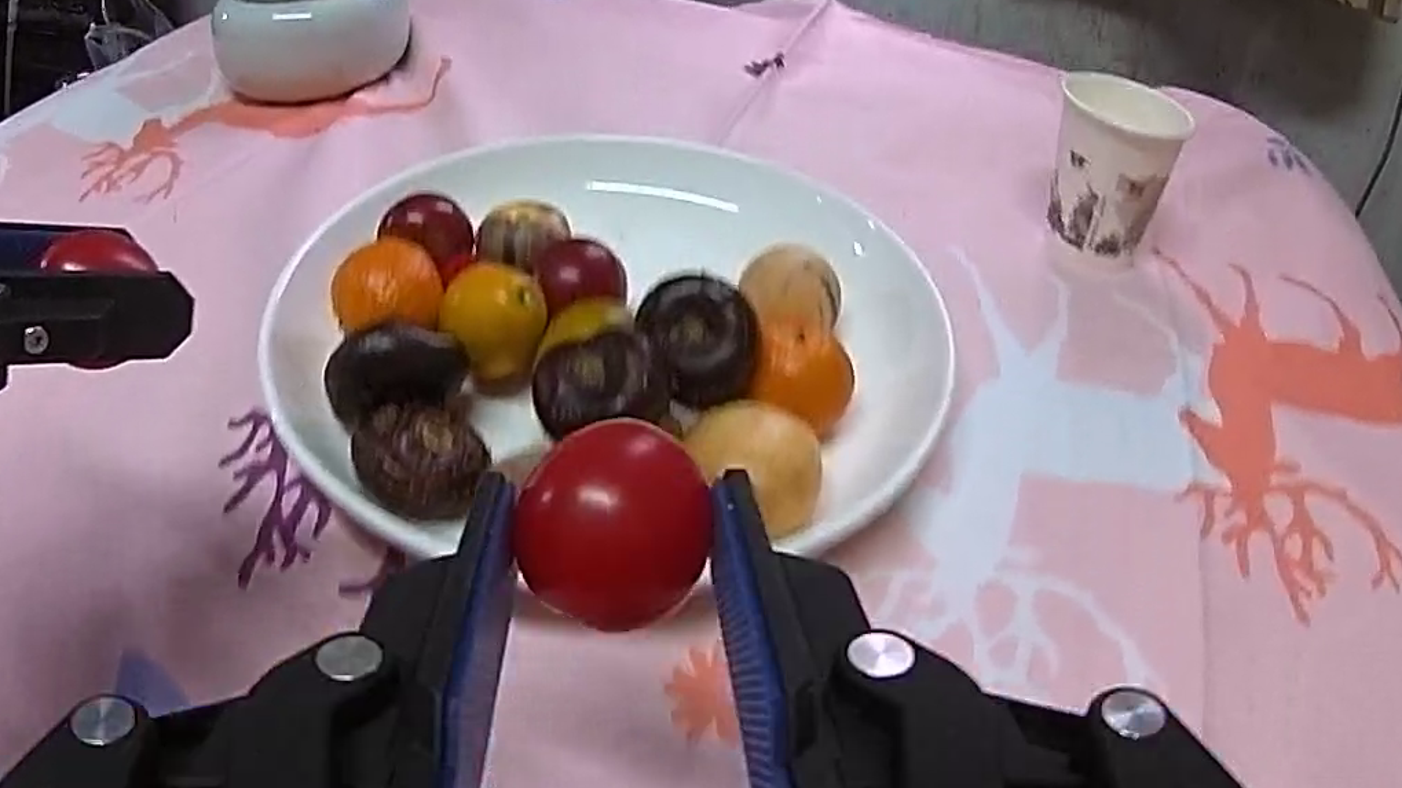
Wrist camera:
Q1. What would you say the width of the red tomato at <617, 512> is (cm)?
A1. 2.6 cm or so.

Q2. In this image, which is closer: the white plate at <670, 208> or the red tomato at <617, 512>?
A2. The red tomato is in front.

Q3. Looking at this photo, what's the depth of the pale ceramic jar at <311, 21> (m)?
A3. Maybe 0.481 m.

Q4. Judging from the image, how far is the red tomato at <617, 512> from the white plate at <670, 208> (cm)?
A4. About 29.1 cm, straight-line.

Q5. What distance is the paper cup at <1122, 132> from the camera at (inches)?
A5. Approximately 12.8 in.

